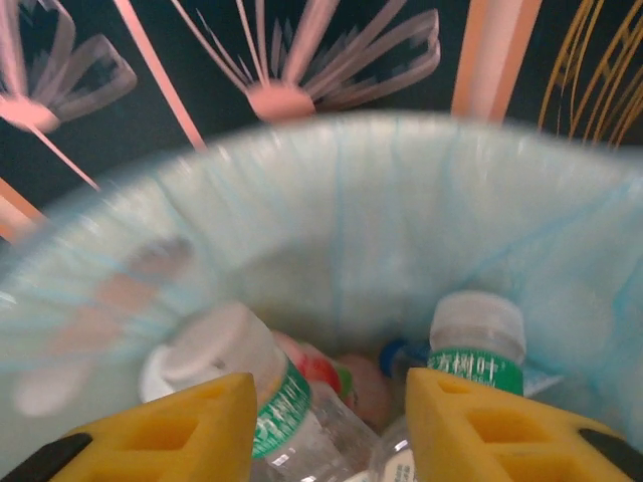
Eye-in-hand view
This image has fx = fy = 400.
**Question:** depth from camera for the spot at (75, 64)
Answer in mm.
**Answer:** 210

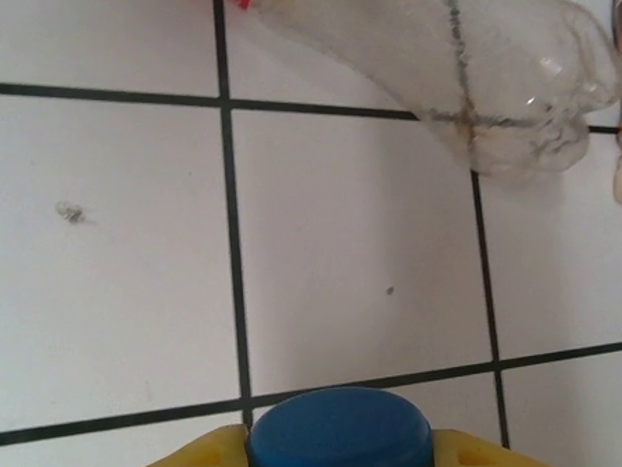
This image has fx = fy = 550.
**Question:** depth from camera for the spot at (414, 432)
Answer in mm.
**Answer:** 80

